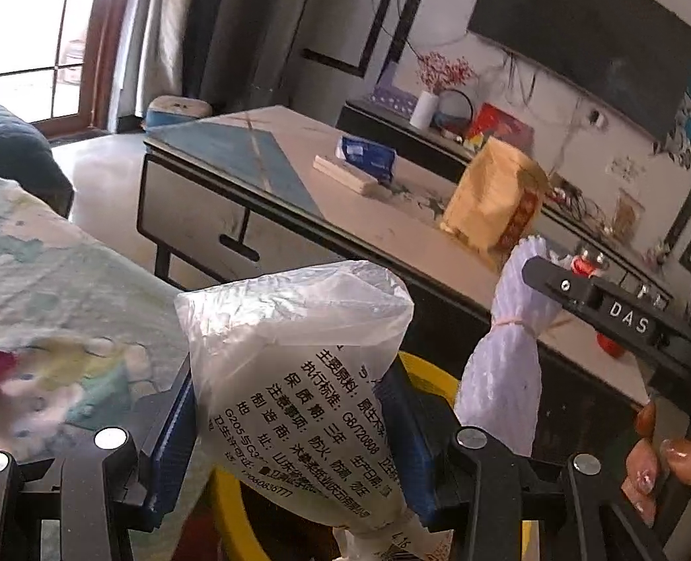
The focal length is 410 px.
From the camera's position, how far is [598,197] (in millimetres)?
1911

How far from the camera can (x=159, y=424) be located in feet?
0.26

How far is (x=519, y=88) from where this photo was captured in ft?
6.16

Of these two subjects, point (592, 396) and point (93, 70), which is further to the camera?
point (93, 70)

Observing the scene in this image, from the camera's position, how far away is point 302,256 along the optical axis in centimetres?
81.7

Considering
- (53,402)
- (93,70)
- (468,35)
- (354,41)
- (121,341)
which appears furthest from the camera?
(354,41)

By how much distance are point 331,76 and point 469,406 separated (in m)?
2.43

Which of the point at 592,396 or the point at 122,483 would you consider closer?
the point at 122,483

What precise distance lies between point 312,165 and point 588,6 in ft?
6.05

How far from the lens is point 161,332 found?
0.783 ft

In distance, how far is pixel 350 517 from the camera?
0.11m

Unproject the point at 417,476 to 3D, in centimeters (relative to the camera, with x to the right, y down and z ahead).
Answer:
(1.6, 4.1, 7.8)

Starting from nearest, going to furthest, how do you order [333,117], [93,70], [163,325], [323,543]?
[163,325]
[323,543]
[93,70]
[333,117]

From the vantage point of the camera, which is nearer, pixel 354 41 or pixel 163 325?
pixel 163 325

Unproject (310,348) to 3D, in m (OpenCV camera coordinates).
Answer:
(-0.008, 0.015, 0.091)

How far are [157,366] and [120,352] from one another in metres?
0.03

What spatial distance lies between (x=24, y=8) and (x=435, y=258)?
6.152ft

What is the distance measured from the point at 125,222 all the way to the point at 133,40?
98.0cm

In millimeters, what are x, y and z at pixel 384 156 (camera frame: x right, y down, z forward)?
(109, -325, 1041)

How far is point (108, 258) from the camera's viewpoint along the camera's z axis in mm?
267

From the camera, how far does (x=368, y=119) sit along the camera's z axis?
1.87 m

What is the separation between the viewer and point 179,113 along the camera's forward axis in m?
1.59

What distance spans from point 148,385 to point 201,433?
13.3cm
